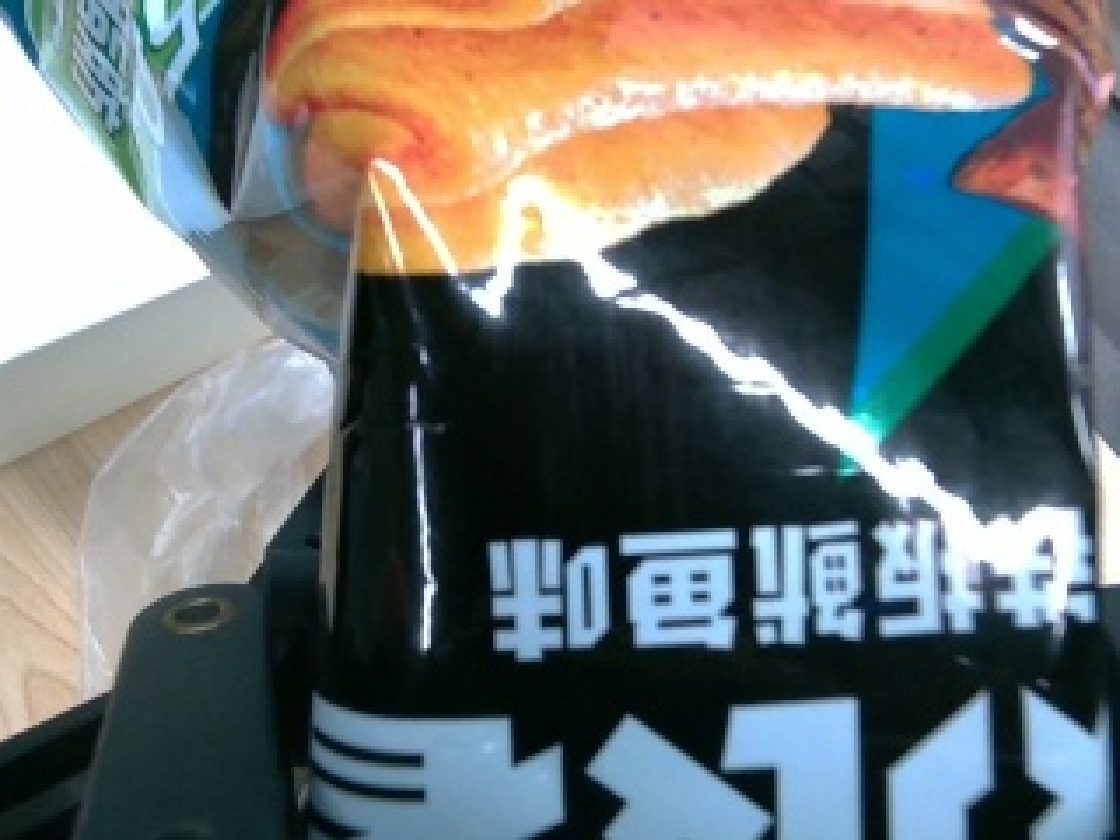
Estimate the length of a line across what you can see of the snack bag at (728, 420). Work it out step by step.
True size: about 6.0 cm
Edge pixels: (334, 420), (1090, 420)
Size in the image = 1090 - 334 = 756 px
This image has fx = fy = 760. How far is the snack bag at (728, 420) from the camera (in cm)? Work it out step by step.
Distance = focal length * true size / size in the image = 760 * 6.0 / 756 = 6.0 cm
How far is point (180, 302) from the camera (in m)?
0.225
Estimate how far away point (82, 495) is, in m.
0.256
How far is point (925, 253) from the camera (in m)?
0.059
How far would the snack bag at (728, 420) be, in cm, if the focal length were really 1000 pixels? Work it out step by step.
Distance = focal length * true size / size in the image = 1000 * 6.0 / 756 = 7.9 cm
